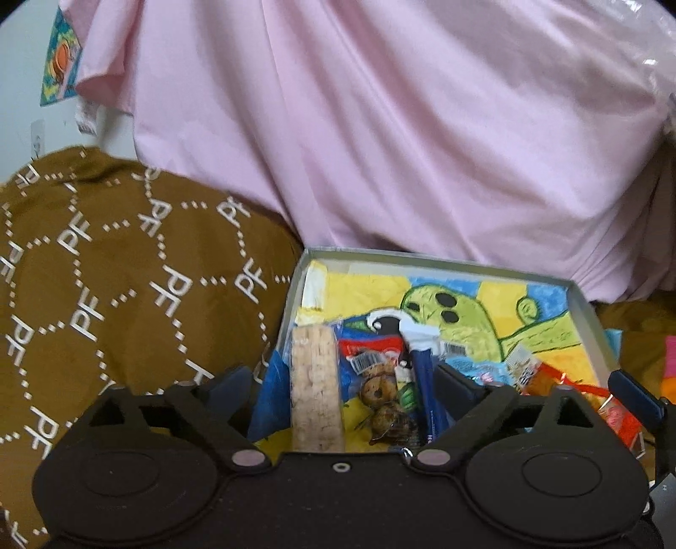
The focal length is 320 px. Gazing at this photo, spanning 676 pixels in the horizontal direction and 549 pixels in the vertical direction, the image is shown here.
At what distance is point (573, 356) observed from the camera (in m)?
0.289

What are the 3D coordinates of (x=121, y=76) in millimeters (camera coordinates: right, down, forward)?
(-320, -311, 292)

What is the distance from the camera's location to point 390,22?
0.244m

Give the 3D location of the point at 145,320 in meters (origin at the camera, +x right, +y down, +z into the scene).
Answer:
(-0.137, 0.020, 0.190)

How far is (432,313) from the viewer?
329 mm

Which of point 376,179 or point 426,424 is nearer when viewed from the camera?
point 426,424

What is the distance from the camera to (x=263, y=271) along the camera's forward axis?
10.65 inches

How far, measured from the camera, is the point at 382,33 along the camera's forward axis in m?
0.251

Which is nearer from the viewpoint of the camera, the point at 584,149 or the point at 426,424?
the point at 426,424

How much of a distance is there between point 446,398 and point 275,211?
27.0 centimetres

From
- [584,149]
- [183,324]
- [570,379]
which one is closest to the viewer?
[183,324]

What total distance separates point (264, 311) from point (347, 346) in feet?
0.263

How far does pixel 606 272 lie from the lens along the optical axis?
33.4 centimetres

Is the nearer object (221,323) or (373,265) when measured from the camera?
(221,323)

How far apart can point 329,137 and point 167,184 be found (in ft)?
0.556

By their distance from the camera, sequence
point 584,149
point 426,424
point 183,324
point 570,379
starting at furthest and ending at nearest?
point 584,149, point 570,379, point 426,424, point 183,324

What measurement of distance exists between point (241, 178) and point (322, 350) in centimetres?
20.8

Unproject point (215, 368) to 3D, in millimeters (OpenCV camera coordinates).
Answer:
(-89, 55, 206)

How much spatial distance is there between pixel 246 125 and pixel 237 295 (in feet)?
0.621

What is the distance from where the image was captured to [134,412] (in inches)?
2.80

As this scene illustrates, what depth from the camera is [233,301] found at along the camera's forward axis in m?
0.236

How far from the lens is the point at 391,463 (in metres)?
0.060

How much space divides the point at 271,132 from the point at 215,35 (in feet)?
0.472
